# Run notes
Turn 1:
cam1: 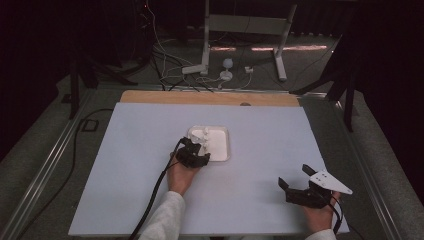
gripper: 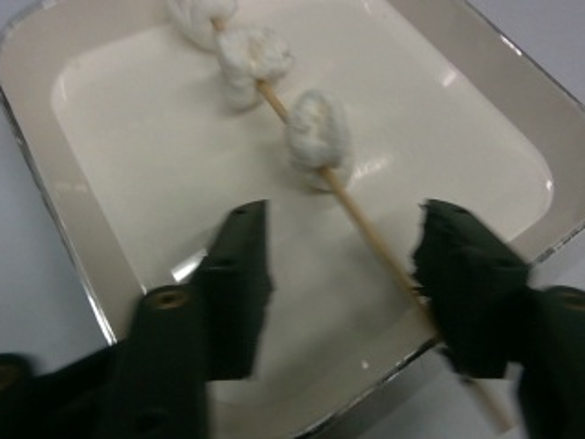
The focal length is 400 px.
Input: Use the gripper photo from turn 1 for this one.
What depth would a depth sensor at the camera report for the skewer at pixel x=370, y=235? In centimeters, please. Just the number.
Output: 11.7
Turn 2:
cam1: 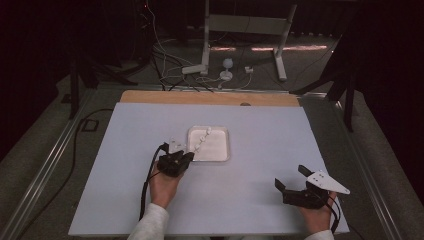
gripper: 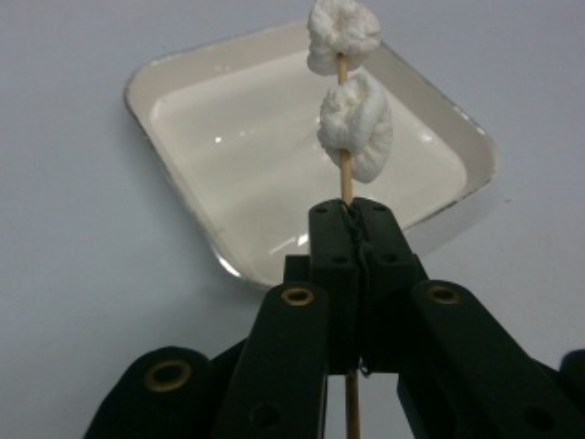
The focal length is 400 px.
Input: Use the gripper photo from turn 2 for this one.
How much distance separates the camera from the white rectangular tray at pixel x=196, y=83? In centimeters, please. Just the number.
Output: 22.8
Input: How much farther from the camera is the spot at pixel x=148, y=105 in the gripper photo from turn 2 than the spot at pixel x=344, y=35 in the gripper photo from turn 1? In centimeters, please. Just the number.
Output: 5.6
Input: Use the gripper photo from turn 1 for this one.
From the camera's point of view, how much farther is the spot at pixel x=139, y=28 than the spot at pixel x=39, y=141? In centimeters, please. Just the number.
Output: 3.4
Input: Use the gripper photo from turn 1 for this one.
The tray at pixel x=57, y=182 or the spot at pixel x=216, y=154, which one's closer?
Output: tray at pixel x=57, y=182
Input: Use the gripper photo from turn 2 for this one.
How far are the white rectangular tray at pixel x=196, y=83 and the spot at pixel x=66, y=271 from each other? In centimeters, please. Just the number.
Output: 12.3
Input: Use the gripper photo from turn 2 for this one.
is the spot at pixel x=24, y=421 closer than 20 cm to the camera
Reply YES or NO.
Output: YES.
